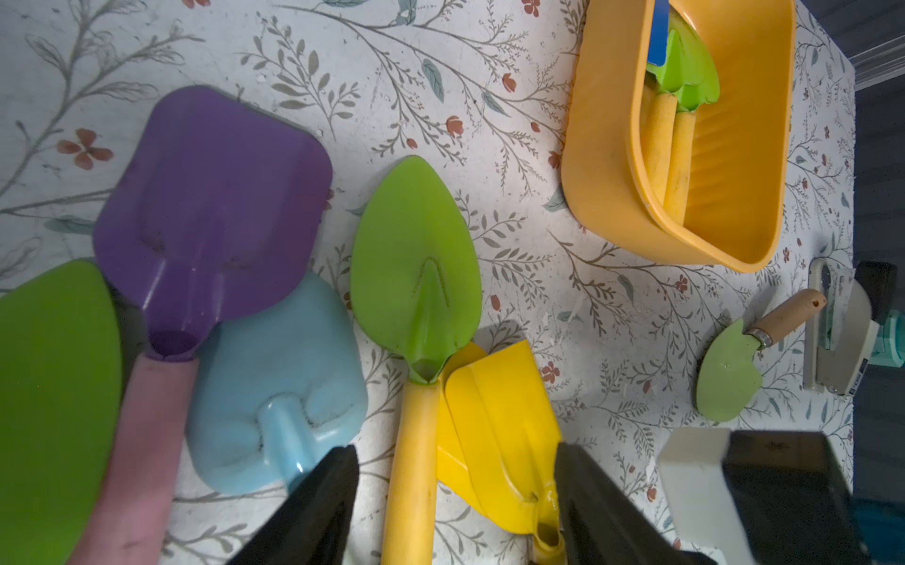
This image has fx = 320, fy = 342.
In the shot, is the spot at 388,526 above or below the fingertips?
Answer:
Below.
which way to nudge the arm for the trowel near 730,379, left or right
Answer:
right
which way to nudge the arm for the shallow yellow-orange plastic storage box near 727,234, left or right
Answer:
right
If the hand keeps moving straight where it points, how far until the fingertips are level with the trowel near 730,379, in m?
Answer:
0.160
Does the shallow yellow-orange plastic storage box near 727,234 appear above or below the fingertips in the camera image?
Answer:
Above.
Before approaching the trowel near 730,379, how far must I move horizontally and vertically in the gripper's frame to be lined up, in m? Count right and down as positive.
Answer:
[0.259, 0.120]
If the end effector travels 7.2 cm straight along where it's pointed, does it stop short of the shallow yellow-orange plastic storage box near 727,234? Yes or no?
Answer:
Yes.
